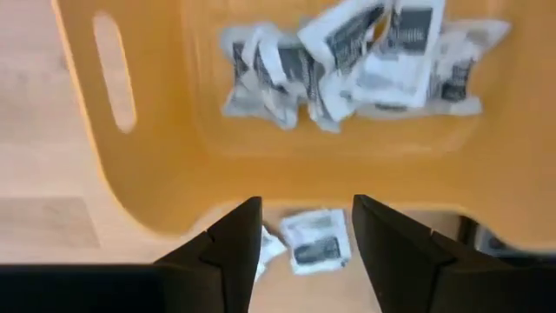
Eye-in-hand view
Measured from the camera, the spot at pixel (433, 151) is 7 in away.
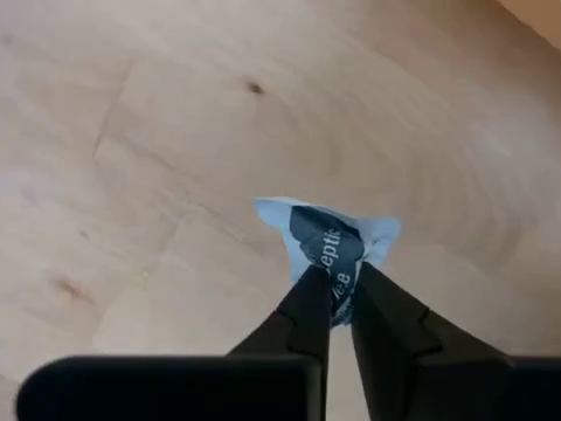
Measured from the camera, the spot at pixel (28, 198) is 7 in away.
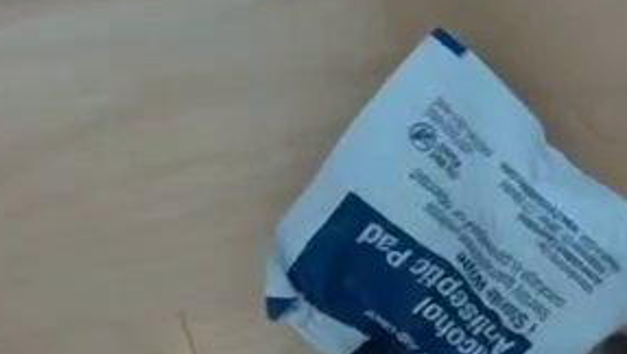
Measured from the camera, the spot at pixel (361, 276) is 4 in away.
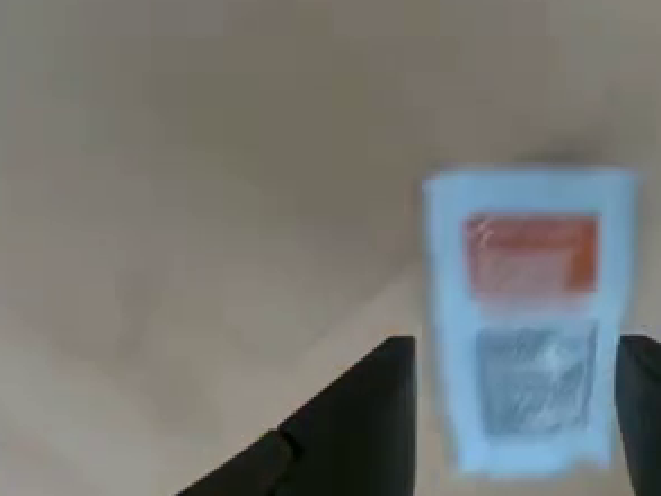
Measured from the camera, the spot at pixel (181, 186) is 5 in away.
